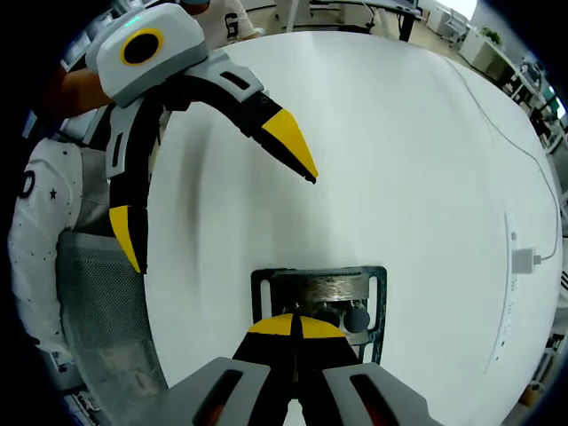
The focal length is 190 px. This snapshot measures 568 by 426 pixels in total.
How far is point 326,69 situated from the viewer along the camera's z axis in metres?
0.225

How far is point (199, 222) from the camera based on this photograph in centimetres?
20.7

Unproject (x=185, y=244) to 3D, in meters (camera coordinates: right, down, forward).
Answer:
(-0.132, 0.024, 0.206)

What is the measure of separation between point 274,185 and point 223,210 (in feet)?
0.217

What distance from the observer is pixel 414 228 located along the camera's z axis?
0.579 ft

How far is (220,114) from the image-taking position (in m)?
0.232

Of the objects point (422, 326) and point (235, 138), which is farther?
point (235, 138)

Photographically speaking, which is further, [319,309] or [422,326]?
[422,326]

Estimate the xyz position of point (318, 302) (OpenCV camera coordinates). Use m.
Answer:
(0.019, 0.060, 0.136)

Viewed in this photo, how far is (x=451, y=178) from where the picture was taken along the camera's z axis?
0.581 feet

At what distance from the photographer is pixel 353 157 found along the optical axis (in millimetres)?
196

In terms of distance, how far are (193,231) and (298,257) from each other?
0.431 feet

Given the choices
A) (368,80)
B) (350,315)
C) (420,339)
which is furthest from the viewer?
(368,80)

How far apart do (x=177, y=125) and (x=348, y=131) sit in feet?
0.897

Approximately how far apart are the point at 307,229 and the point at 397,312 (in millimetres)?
136

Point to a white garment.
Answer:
[35, 214]

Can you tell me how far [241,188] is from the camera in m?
0.206

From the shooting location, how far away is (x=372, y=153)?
0.639ft
